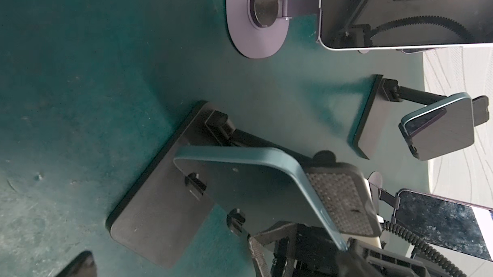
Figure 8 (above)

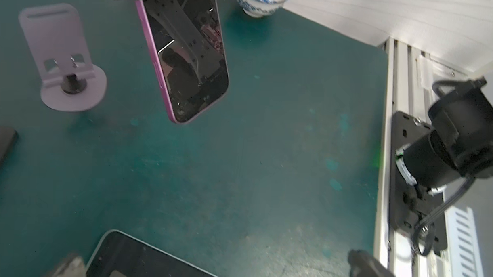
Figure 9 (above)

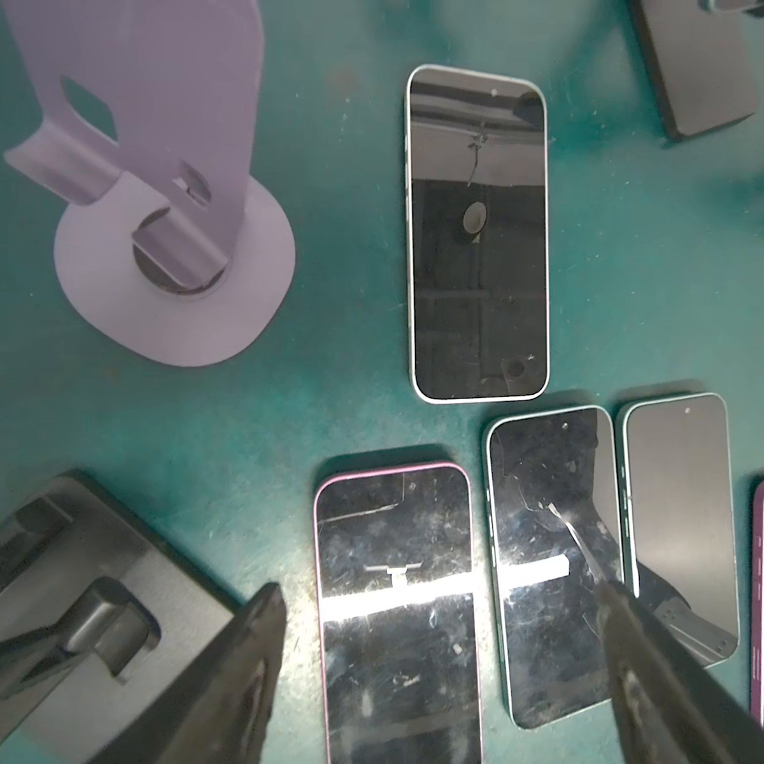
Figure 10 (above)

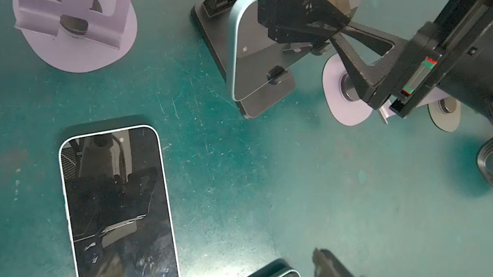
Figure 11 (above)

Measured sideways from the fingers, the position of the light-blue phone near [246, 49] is 0.8 in to the right.
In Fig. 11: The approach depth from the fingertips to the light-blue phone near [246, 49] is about 3.9 in.
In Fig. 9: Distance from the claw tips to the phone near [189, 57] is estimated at 5.8 in.
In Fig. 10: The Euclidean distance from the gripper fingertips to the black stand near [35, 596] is 6.3 in.
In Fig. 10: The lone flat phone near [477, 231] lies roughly 6.4 in from the fingertips.
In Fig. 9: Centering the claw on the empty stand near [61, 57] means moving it 7.0 in to the left and 0.0 in up.
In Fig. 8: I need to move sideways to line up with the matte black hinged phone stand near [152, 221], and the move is 1.8 in to the left.
